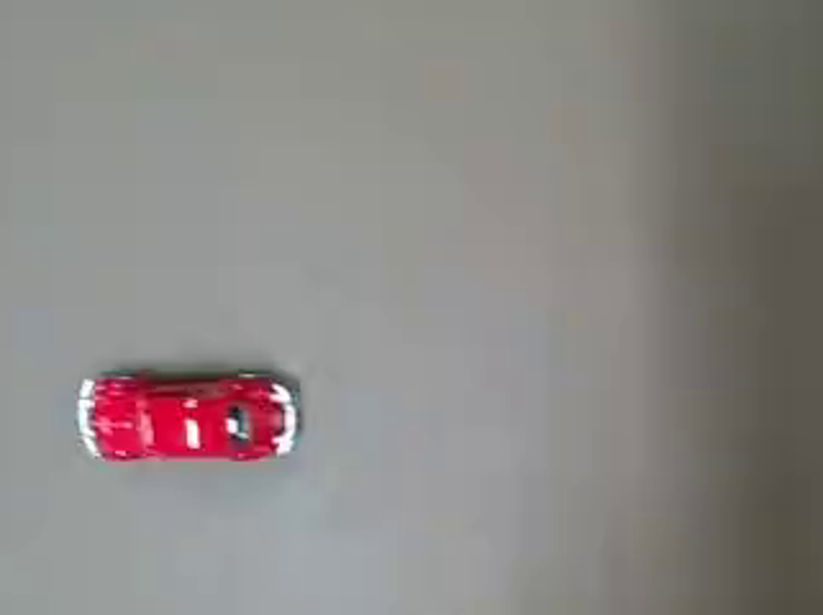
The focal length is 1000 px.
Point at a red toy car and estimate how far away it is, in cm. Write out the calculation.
Pixel: (139, 416)
Edges: (78, 417), (296, 417)
Apparent size = 296 - 78 = 218 px
True size ≈ 11.9 cm
Distance = focal length * true size / apparent size = 1000 * 11.9 / 218 = 54.6 cm
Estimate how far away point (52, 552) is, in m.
0.570
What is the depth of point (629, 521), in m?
0.571
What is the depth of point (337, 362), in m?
0.553
